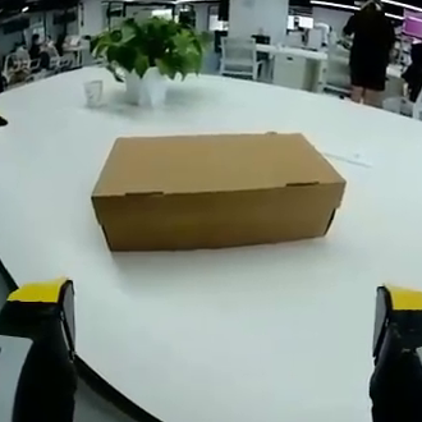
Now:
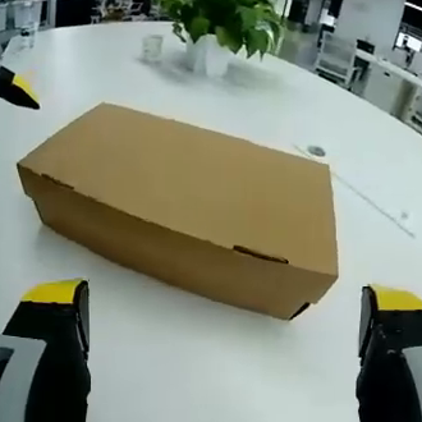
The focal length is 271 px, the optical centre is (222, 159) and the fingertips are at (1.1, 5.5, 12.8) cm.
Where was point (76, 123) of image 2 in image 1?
[112, 156]
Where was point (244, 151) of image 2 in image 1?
[237, 139]
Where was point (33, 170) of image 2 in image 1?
[113, 195]
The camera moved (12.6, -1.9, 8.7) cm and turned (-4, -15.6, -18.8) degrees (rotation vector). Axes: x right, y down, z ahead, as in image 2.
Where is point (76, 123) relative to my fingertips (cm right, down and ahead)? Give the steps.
In image 1: (112, 156)
Lens distortion: too large to triangulate
Depth by eye: about 27.6 cm
Right of the camera: about -16.8 cm
Down from the camera: about -4.2 cm
Offset = (right, down, depth) - fingertips = (-16.8, -4.2, 27.6) - (1.1, 5.5, 12.8) = (-17.9, -9.7, 14.8) cm
If I closed now, would that point be between the fingertips? no
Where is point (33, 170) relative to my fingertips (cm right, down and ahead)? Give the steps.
In image 1: (113, 195)
Lens distortion: too large to triangulate
Depth by eye: about 20.1 cm
Right of the camera: about -17.1 cm
Down from the camera: about 1.0 cm
Offset = (right, down, depth) - fingertips = (-17.1, 1.0, 20.1) - (1.1, 5.5, 12.8) = (-18.2, -4.5, 7.3) cm
If I closed now, would that point be between the fingertips? no
